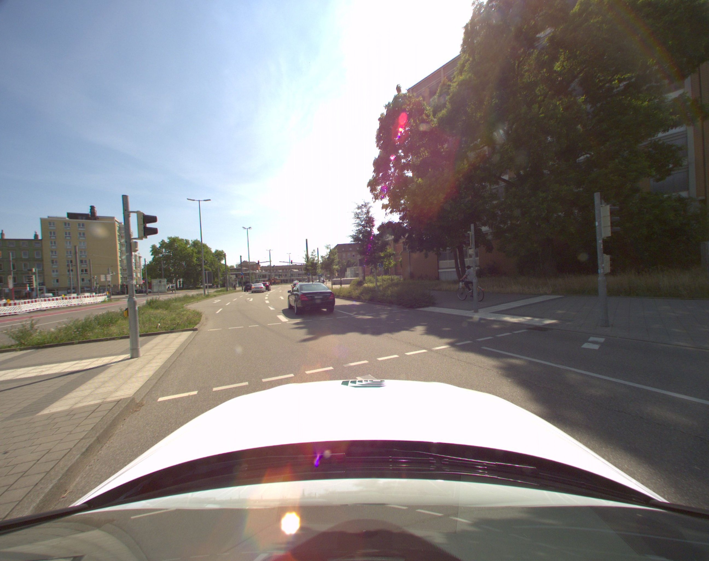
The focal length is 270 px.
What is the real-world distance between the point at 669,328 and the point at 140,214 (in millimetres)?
12306

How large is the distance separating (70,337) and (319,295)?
788 cm

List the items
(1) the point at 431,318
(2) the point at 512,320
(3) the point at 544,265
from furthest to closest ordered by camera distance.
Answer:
(3) the point at 544,265, (1) the point at 431,318, (2) the point at 512,320

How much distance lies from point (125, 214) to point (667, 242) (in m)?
27.0

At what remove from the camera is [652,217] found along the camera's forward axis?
12.9 meters

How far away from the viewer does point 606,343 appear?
5518mm

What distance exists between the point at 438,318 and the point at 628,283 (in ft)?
30.2

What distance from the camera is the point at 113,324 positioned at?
914 cm

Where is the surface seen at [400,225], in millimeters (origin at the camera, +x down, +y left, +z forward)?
(-4722, -3661, 23870)

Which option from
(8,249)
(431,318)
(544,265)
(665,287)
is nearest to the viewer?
(431,318)

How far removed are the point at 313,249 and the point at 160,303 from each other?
23888 mm

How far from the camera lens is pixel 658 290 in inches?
413

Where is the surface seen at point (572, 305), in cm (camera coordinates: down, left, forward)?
(97, -809, 1006)

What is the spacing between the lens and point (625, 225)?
44.4 feet

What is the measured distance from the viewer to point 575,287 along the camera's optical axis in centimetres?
1325

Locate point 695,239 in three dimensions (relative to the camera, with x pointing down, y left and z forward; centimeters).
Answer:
(-233, -2010, 1585)

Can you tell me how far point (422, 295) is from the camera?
14016mm

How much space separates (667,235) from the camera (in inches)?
663

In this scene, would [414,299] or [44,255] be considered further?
[44,255]

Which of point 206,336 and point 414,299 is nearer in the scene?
point 206,336

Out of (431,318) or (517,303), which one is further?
(517,303)

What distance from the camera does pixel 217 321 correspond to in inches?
433

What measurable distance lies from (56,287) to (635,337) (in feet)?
382
